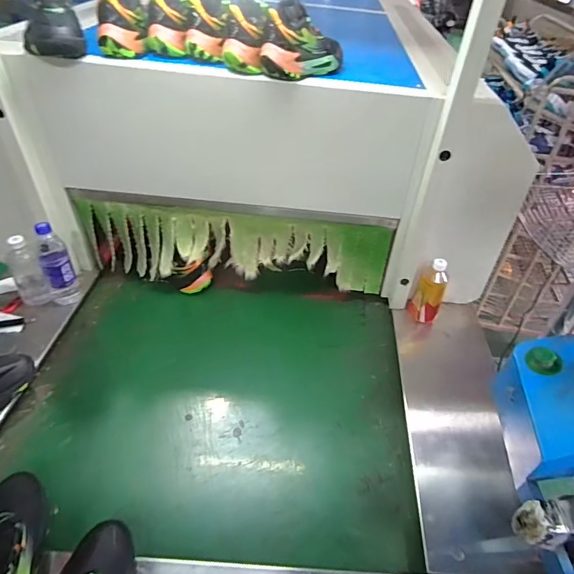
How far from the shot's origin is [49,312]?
40.43 inches

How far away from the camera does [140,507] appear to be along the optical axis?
2.537 ft

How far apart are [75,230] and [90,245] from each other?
0.185ft

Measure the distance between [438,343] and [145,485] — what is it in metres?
0.709

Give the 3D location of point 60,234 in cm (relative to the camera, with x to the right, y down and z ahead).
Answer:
(-52.9, -13.1, 102.3)

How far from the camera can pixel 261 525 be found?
0.768m

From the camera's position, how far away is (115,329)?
3.424ft

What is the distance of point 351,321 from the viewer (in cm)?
109.9

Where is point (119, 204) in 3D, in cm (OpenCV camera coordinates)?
(-38.5, -20.0, 99.6)

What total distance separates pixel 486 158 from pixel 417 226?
0.698 ft

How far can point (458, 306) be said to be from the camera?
3.517ft

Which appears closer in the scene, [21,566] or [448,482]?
[21,566]

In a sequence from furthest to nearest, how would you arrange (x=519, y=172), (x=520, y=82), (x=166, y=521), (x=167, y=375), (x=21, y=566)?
(x=520, y=82) > (x=167, y=375) > (x=519, y=172) > (x=166, y=521) > (x=21, y=566)

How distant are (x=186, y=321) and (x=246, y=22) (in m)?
0.687

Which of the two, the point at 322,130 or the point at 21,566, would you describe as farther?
the point at 322,130

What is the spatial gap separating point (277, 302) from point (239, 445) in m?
0.401

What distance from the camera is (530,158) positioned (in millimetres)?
803

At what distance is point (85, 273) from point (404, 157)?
84.1 cm

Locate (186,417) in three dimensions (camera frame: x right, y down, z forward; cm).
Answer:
(-20.0, 26.0, 89.4)

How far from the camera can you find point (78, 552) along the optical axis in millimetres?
647

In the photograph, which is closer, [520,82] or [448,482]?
[448,482]

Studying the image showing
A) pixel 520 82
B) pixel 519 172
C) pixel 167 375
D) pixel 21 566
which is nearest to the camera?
pixel 21 566

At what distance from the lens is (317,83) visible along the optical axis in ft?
2.520
